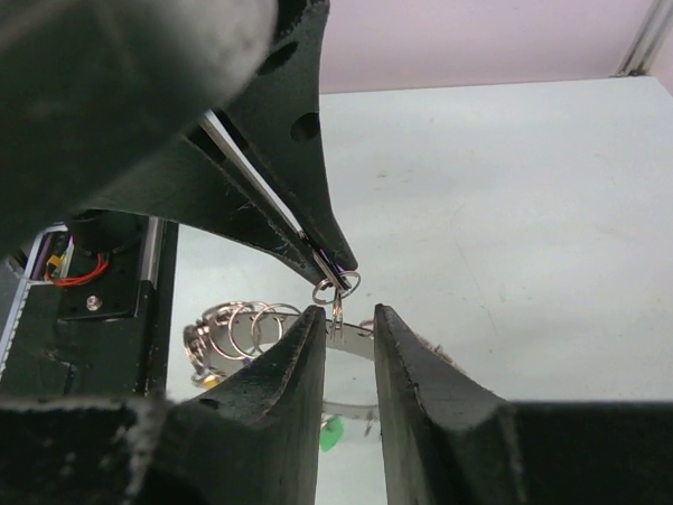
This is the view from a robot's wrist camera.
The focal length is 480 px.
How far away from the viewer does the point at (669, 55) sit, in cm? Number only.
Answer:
71.3
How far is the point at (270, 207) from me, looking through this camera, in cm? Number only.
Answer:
12.3
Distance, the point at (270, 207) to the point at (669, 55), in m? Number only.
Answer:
0.840
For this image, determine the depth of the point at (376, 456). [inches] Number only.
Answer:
15.6
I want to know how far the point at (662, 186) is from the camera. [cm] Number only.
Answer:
58.7
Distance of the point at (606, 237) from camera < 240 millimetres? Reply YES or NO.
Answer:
NO
